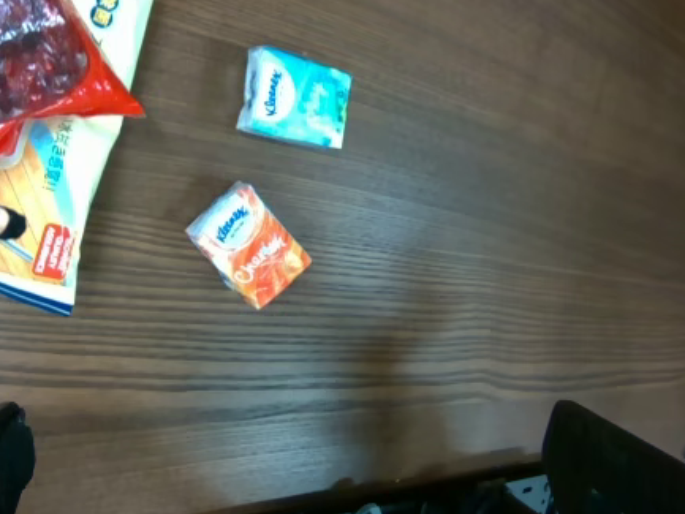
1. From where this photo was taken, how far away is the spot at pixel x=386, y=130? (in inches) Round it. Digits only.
16
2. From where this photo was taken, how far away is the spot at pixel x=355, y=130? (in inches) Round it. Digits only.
15
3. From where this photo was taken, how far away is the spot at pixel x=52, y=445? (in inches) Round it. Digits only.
12
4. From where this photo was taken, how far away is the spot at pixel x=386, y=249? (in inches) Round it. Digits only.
17
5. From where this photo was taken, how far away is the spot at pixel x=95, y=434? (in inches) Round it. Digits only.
13
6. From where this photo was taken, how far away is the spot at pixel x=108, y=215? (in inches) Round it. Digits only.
12
